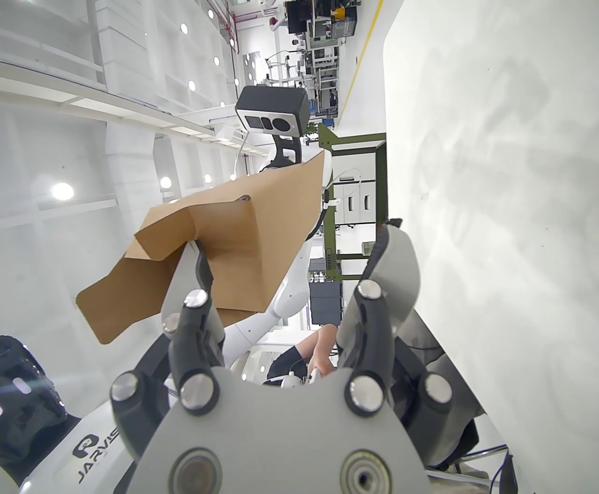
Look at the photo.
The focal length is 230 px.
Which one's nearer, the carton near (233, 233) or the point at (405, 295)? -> the point at (405, 295)
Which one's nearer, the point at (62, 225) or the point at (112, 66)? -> the point at (62, 225)
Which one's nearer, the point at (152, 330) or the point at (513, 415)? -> the point at (513, 415)
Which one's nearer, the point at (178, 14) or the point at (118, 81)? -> the point at (118, 81)
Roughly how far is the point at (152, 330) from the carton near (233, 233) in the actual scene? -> about 15.6 ft
